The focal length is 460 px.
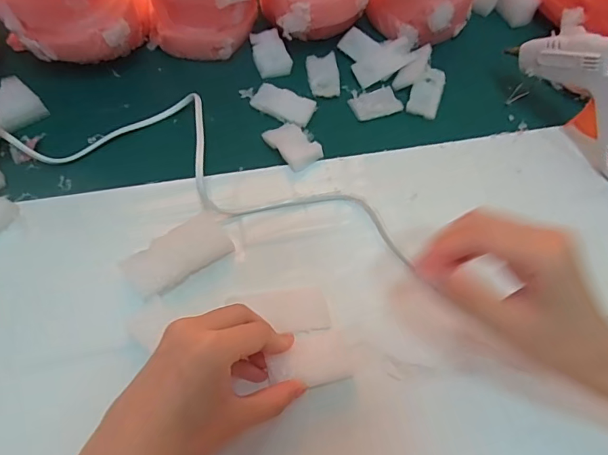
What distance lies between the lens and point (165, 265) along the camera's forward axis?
31.0 cm

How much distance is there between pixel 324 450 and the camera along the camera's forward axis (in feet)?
0.912

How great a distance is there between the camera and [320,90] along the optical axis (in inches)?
16.92

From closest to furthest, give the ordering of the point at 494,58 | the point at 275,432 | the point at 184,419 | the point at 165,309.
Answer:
the point at 184,419 → the point at 275,432 → the point at 165,309 → the point at 494,58

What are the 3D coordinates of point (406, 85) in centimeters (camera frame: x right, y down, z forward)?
(9.7, -13.4, 43.5)

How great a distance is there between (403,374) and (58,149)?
0.317 meters

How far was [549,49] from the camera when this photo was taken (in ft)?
1.256

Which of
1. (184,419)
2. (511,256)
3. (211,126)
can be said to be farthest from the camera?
(211,126)

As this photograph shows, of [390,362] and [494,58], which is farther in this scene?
[494,58]

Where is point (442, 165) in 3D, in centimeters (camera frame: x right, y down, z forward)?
(11.6, -5.2, 38.9)

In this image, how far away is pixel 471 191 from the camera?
0.376 metres

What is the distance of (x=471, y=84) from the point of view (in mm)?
446

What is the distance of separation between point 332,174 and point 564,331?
200 millimetres

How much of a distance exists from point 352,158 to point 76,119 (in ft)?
0.777

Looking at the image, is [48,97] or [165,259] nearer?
[165,259]

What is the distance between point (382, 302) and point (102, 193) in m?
0.227

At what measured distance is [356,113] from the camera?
1.377ft

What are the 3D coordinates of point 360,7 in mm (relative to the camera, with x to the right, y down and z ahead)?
(53, -209, 440)

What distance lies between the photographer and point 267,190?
0.363 m

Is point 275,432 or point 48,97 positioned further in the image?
point 48,97

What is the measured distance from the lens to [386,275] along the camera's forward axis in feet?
1.074

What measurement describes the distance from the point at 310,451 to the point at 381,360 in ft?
0.234

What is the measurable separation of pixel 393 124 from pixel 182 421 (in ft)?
1.006
